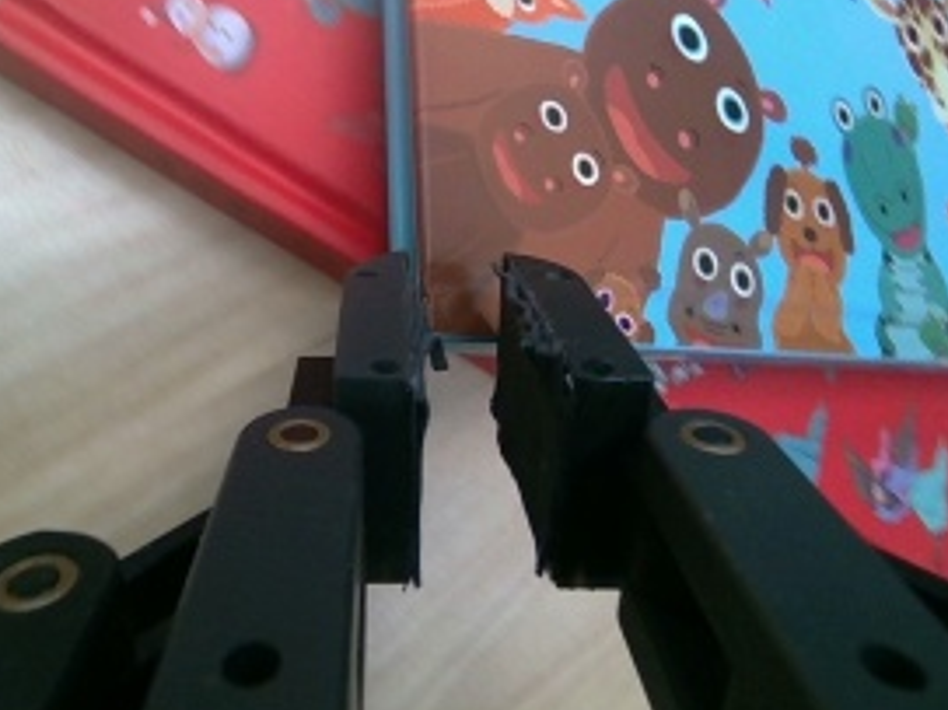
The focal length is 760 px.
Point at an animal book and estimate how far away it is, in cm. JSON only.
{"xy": [750, 99], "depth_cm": 16.1}
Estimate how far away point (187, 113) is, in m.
0.111
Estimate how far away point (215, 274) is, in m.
0.121
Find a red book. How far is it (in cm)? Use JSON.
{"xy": [183, 19], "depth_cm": 11.2}
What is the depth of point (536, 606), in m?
0.139
